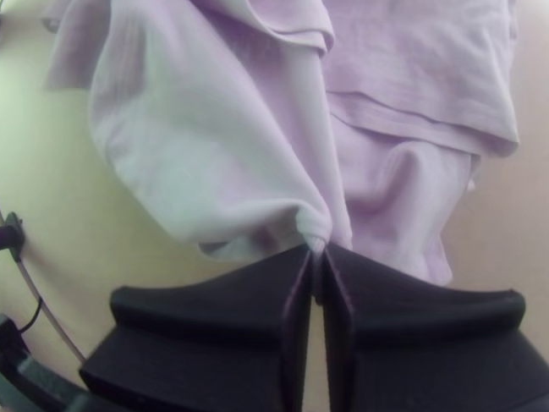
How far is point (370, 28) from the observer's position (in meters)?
0.190

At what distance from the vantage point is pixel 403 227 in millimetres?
162

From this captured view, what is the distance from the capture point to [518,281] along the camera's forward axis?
0.671 ft

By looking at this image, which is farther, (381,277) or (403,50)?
(403,50)

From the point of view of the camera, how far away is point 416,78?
179 millimetres

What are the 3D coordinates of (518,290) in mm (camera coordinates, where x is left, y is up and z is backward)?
(-236, -95, -205)

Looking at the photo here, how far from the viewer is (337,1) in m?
0.189

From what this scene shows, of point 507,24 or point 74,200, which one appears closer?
point 507,24

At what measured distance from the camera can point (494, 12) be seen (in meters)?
0.153

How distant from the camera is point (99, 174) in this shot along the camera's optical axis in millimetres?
234

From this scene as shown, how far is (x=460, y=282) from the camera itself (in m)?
0.211

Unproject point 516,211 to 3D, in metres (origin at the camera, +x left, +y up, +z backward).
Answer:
(-0.218, -0.012, -0.198)

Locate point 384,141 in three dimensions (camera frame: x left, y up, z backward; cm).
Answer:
(-7.3, 4.2, -18.0)

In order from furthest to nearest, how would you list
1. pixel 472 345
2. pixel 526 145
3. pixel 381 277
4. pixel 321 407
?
pixel 321 407 → pixel 526 145 → pixel 381 277 → pixel 472 345

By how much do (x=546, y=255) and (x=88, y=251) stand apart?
463mm

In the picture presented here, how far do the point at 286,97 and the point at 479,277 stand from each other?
22.8cm

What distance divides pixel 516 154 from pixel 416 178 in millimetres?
139

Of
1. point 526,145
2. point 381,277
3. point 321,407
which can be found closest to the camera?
point 381,277

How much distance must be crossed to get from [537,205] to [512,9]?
19.7 centimetres

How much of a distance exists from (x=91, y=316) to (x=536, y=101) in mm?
510

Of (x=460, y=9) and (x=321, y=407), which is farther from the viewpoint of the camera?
(x=321, y=407)

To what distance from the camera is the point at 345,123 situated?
18.7 cm

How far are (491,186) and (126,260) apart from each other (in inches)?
13.02
